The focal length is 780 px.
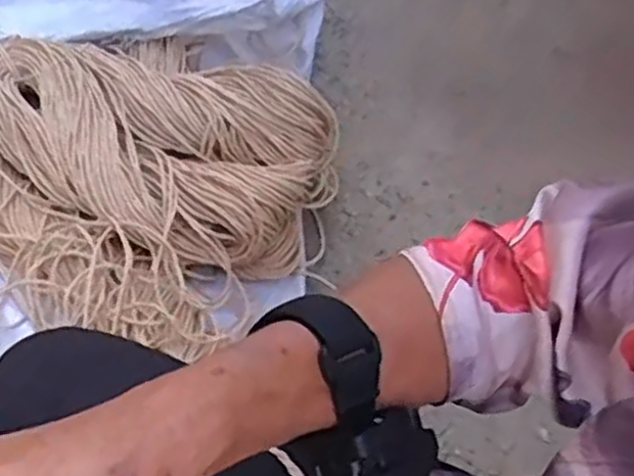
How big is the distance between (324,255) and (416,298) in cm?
74.0

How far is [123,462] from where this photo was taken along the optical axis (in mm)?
236

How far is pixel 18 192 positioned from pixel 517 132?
0.859 m

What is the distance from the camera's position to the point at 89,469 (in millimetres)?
231

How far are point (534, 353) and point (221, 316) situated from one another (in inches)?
26.33

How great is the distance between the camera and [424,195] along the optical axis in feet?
3.730

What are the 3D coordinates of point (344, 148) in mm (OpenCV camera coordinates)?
(41, -137, 1196)

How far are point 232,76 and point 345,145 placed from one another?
0.834ft

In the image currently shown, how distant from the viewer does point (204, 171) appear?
95.9 centimetres

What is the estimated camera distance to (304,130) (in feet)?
3.309

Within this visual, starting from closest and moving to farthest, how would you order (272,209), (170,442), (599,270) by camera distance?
(170,442), (599,270), (272,209)

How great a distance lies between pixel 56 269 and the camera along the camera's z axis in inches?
38.80

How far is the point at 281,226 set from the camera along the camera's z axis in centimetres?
96.3

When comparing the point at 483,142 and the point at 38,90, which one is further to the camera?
the point at 483,142

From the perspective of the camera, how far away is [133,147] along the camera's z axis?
3.297 feet

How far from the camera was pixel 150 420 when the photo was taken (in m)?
0.249

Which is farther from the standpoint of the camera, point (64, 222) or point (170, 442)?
point (64, 222)

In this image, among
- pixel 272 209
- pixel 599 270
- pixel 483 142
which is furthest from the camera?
pixel 483 142

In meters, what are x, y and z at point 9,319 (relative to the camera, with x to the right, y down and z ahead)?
(-0.389, 0.103, 0.963)

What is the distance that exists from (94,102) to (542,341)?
806 mm

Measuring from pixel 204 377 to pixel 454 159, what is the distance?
1046 millimetres

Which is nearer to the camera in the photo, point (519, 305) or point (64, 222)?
point (519, 305)

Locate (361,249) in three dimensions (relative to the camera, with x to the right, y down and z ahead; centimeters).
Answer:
(6.1, 1.6, 106.9)
